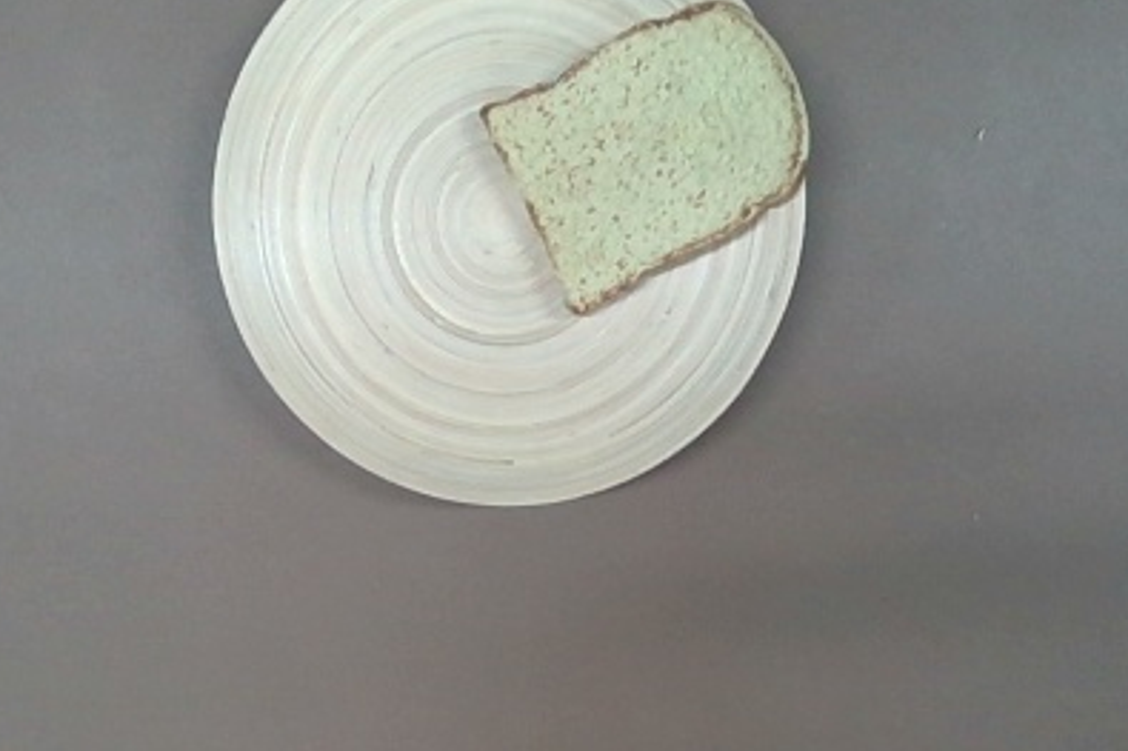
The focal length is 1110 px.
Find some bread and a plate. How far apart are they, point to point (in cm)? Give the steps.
Bread: at (652, 152), depth ≈ 55.0 cm
Plate: at (401, 244), depth ≈ 59.7 cm
Difference across the image ≈ 13.2 cm
Depth difference = 59.7 - 55.0 = 4.7 cm
Straight-line distance = sqrt(difference across the image^2 + depth difference^2) = sqrt(13.2^2 + 4.7^2) = 14.0 cm
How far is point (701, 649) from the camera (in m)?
0.64
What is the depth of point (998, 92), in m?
0.58
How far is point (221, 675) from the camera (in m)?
0.66
